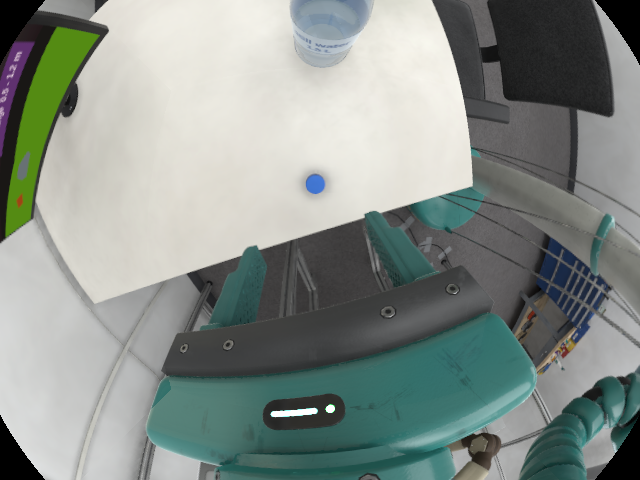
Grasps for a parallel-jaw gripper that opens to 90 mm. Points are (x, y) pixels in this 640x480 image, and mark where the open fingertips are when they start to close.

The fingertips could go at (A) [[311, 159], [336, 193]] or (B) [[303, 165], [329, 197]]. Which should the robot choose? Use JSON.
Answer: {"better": "B", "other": "slips"}

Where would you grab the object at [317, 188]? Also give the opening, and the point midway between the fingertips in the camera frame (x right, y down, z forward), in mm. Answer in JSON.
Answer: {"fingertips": [[300, 185], [330, 180]], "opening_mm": 55, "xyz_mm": [-9, -105, 392]}

